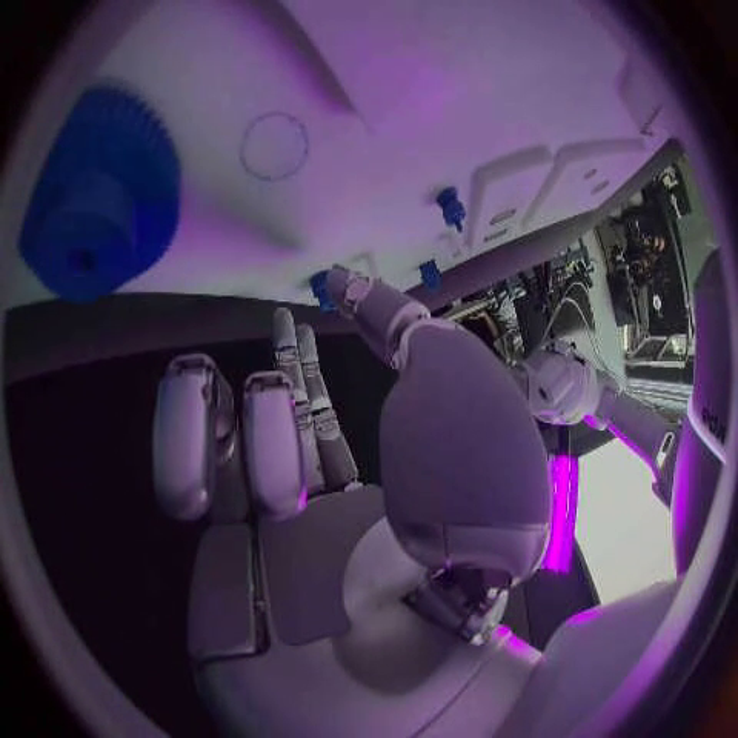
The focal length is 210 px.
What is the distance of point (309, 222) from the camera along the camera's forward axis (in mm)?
96

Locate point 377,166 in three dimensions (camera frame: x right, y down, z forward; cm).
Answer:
(0.7, -7.3, 7.6)

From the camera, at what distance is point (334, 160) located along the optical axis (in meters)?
0.067

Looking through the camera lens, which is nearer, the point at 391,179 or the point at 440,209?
the point at 391,179

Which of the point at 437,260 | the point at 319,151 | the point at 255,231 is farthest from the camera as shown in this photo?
the point at 437,260

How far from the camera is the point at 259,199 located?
6.9 cm

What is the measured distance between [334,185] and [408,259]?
0.418ft

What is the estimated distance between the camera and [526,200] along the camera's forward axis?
0.121 metres

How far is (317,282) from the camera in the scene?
15.3 centimetres

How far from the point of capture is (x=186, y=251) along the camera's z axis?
70 mm

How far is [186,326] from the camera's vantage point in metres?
0.137

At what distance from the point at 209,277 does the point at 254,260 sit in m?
0.027

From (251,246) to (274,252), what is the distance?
0.051 feet

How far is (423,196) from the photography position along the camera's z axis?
105 mm

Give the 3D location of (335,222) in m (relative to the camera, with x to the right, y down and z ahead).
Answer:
(-0.015, -0.065, 0.104)

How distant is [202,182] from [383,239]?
0.118 m

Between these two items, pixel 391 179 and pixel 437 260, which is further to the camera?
pixel 437 260

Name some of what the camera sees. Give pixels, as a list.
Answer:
- blue gear [96,192]
